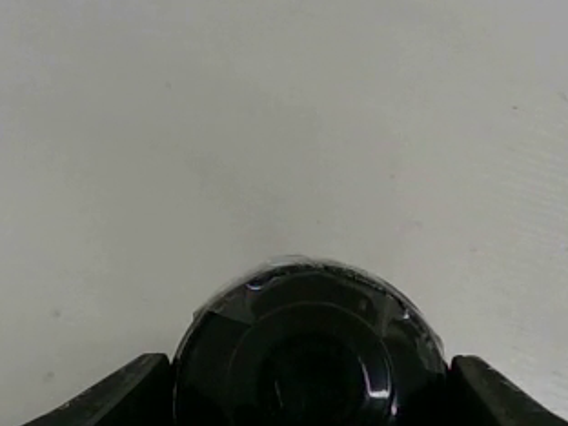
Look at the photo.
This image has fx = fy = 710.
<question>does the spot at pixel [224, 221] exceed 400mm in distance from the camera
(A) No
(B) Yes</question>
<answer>A</answer>
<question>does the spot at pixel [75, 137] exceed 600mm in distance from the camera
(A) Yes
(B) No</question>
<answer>B</answer>
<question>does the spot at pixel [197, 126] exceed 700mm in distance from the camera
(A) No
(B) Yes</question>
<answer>A</answer>
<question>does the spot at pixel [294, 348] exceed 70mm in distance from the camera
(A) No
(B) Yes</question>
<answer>B</answer>
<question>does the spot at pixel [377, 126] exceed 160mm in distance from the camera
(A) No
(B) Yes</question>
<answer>B</answer>
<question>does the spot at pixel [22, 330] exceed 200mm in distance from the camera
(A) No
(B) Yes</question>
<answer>B</answer>
